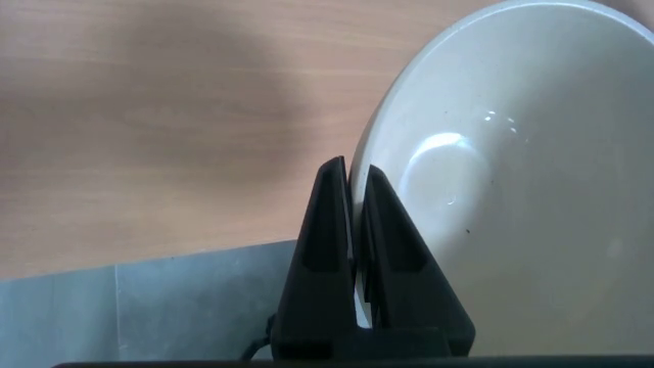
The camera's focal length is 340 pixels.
Quick one: depth of the spot at (186, 62)? Round it.
27 cm.
Can you tell me which is farther away, the spot at (236, 85) or the spot at (104, 121)?
The spot at (236, 85).
Quick check: how far is the spot at (133, 228) from the spot at (186, 62)? Round it.
14 cm.
Is the spot at (139, 163) nearer to the camera than the spot at (34, 337), or the other way round?
The spot at (139, 163).
What is the direct line distance between the spot at (236, 85) and the spot at (104, 121)? Round it.
10 cm.
Camera distance of the spot at (117, 142)? Round it.
25 cm.
Tell me how far it is between the spot at (139, 163) and the spot at (117, 142). Round it.
2 cm.
Give me the depth of the spot at (133, 228). Round it.
25 cm.
